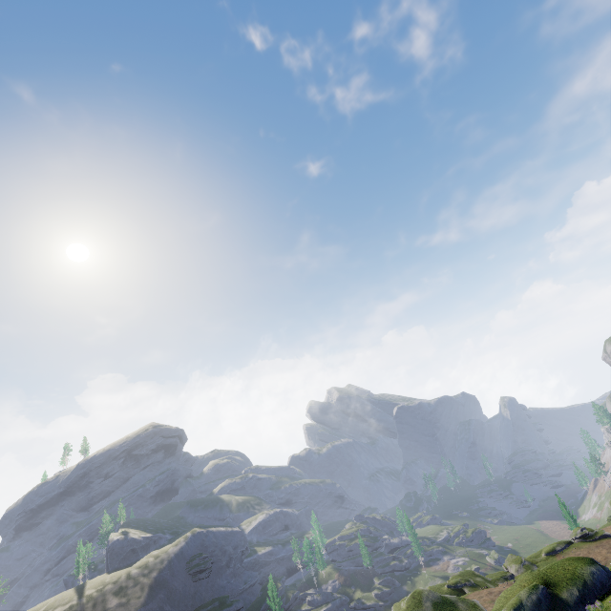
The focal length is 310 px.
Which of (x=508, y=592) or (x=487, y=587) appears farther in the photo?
(x=487, y=587)

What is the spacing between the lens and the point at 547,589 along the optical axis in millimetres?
26250

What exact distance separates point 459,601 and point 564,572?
1042 centimetres

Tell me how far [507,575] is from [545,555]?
8748 millimetres

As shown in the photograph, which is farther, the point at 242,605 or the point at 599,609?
the point at 242,605

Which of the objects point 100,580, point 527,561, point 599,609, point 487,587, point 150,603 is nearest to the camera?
point 599,609

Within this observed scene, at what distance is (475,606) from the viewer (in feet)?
98.5

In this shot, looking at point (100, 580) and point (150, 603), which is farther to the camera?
point (100, 580)

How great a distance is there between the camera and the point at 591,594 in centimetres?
2505

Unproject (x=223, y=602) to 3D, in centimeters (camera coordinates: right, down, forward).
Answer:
(-2076, 7562, 7769)

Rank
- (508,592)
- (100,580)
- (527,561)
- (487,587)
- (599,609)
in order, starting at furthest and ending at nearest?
(100,580) > (527,561) > (487,587) > (508,592) > (599,609)

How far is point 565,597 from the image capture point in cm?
2542

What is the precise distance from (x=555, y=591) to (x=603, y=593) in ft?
11.2

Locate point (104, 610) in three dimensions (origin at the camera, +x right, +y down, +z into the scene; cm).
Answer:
(-4670, 7089, 7100)

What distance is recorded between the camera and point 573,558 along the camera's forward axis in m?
27.7

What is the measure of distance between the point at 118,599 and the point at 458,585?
258ft

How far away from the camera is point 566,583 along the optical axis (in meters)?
26.1

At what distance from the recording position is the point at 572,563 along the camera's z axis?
2703 cm

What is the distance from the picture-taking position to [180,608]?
7669cm

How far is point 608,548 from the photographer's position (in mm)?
49312

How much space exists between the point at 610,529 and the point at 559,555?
19.7 meters

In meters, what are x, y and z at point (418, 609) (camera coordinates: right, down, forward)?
(11.27, 30.29, 30.44)

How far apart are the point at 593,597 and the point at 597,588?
765mm
